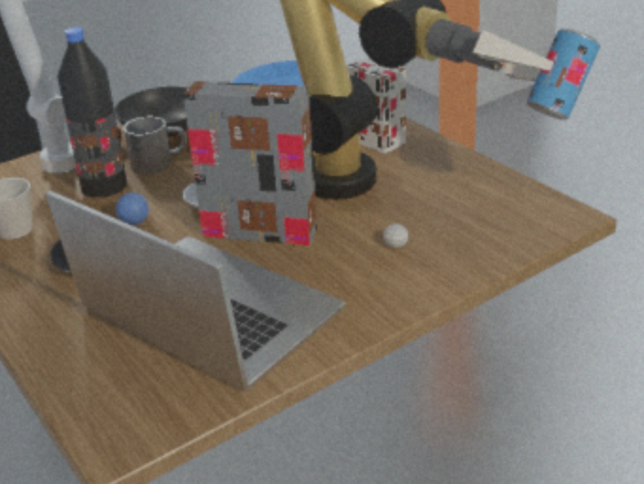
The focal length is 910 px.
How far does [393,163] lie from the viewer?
5.731 feet

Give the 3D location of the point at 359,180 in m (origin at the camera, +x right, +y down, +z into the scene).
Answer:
(0.067, -0.110, 1.631)

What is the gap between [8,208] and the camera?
1545 mm

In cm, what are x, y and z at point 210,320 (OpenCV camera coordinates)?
(-14.3, 10.0, 117.7)

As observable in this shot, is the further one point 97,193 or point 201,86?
point 97,193

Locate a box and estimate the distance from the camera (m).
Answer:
[389, 104], 1.735 m

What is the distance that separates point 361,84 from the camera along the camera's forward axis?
63.62 inches

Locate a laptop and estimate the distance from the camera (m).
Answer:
(189, 295), 1.176 m

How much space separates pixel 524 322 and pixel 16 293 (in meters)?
1.737

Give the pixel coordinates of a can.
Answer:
(563,74)

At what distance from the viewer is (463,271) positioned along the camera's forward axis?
1.436 meters

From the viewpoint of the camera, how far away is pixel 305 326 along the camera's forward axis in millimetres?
1321

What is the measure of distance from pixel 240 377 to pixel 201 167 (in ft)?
1.364

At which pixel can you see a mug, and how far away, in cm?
[150,144], 173.0 cm

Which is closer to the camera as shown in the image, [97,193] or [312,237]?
[312,237]

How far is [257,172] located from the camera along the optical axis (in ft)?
4.804

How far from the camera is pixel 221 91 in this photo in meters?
1.415

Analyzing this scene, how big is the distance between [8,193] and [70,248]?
1.184 ft

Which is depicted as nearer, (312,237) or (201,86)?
(201,86)

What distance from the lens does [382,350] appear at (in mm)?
1311

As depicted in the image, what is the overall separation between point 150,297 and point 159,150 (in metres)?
0.565
